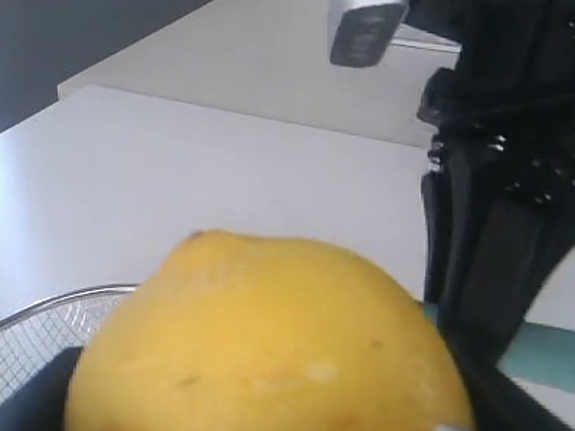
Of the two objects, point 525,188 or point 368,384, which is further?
point 525,188

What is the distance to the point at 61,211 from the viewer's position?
0.646m

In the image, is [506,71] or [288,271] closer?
[288,271]

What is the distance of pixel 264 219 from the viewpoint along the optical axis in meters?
0.633

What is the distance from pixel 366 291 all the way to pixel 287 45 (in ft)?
3.293

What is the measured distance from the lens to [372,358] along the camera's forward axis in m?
0.090

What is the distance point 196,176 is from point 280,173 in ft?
0.273

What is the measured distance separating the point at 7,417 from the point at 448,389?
0.057 meters

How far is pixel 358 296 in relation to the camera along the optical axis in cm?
9.8

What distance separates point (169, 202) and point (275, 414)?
584 millimetres

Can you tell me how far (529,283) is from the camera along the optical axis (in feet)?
0.824

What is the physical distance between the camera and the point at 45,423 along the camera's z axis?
3.52 inches

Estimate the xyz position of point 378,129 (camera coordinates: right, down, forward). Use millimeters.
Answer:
(103, -98, 809)

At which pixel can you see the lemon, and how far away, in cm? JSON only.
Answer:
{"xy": [261, 418], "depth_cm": 8.3}

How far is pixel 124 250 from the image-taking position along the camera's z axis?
59.0cm

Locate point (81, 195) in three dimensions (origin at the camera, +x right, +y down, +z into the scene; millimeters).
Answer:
(-197, -19, 671)

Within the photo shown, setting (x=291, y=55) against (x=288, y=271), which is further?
(x=291, y=55)

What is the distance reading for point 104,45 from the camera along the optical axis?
1328mm
